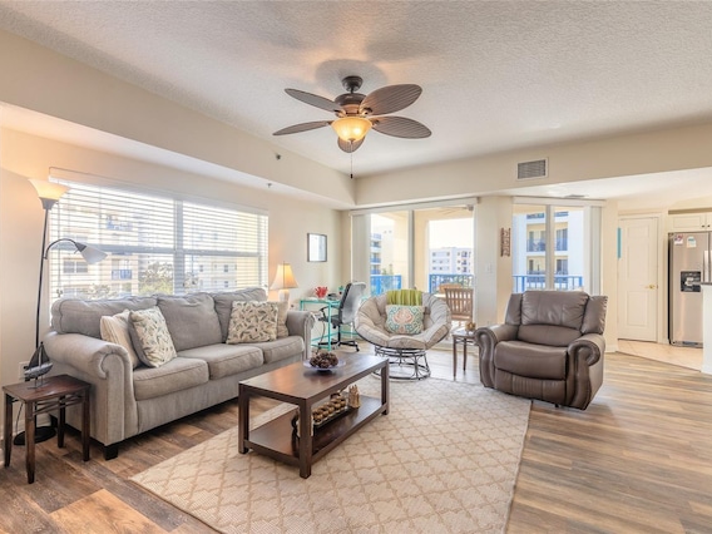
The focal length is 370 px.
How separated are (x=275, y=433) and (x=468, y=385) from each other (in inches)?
84.2

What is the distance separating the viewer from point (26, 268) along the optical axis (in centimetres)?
270

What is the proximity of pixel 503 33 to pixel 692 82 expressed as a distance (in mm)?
1797

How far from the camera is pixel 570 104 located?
3.31m

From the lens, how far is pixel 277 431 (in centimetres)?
250

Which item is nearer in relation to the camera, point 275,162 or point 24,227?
point 24,227

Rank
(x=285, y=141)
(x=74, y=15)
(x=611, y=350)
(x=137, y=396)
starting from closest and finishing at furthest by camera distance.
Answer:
1. (x=74, y=15)
2. (x=137, y=396)
3. (x=285, y=141)
4. (x=611, y=350)

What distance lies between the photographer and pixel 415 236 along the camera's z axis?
606 cm

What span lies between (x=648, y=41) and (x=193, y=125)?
346 cm

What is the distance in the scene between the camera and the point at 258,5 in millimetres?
1965

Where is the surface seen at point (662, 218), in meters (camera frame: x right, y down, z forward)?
(4.78, -0.76, 6.00)

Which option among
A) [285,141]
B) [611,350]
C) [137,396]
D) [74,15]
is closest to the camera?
[74,15]

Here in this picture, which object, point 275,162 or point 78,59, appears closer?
point 78,59

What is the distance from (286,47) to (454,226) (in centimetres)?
408

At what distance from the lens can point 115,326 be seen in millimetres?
2618

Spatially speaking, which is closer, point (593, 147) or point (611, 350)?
point (593, 147)

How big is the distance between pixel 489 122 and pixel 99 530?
419cm

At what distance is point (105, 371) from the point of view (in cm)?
223

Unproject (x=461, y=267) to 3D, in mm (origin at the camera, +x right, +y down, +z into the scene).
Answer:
(1614, 10, 5736)

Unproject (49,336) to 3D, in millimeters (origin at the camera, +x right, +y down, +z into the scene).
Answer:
(-2253, 511, 2590)

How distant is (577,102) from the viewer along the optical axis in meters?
3.26

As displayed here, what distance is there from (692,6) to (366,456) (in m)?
3.17

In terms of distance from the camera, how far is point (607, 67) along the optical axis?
2.68 metres
